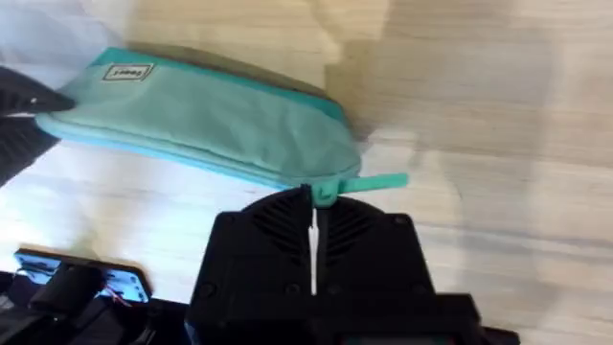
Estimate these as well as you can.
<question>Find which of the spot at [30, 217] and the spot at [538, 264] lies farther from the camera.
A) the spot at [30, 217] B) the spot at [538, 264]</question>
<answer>A</answer>
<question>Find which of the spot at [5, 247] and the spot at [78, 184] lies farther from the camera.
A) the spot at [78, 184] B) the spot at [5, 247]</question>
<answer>B</answer>
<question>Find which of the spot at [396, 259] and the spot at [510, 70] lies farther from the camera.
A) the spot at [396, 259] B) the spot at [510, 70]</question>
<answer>B</answer>
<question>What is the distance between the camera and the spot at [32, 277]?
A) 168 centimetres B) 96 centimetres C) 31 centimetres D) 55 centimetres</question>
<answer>D</answer>
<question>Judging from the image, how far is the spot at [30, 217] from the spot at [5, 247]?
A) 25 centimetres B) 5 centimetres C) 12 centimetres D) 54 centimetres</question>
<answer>C</answer>
